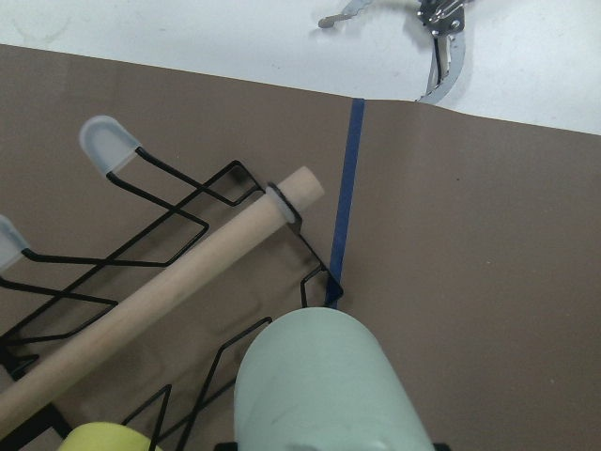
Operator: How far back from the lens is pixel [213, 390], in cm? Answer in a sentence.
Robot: From the viewpoint of this photo, pixel [213, 390] is 33.1 cm away.
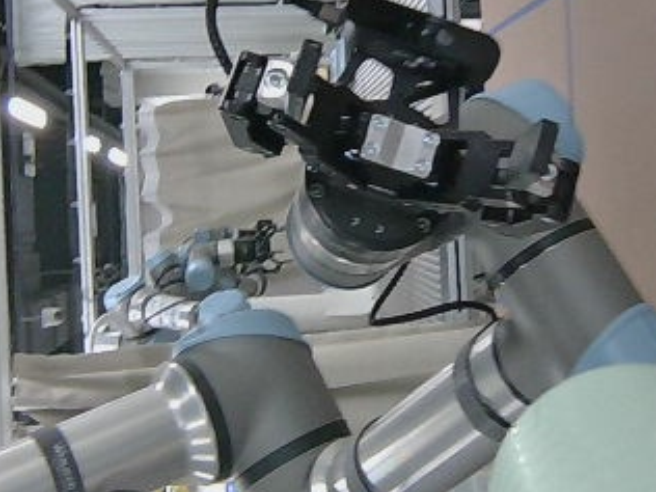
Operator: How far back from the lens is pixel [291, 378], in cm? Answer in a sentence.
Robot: From the viewpoint of this photo, pixel [291, 378] is 67.9 cm away.
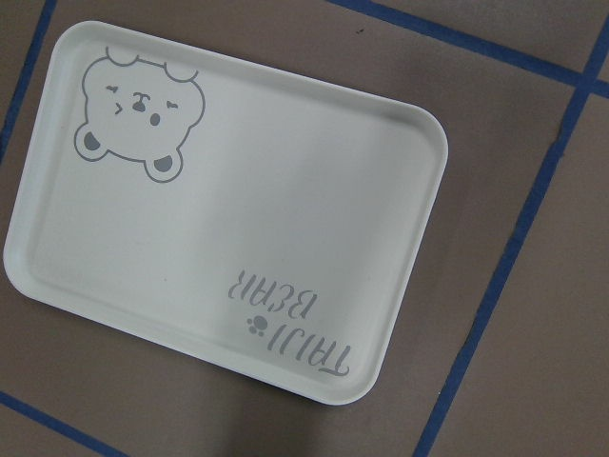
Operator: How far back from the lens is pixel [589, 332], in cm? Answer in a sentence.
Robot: From the viewpoint of this photo, pixel [589, 332] is 30.5 cm away.
